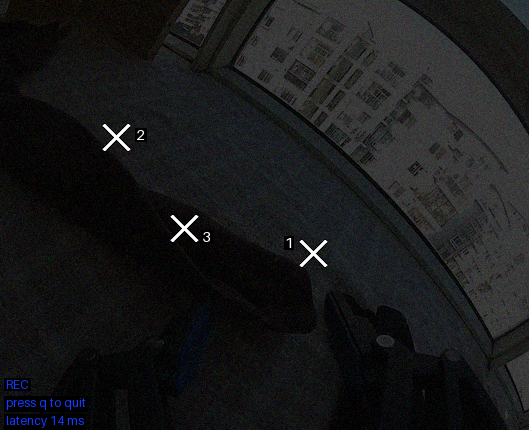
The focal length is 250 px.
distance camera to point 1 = 9 inches.
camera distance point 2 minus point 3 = 2 inches.
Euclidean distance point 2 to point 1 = 9 inches.
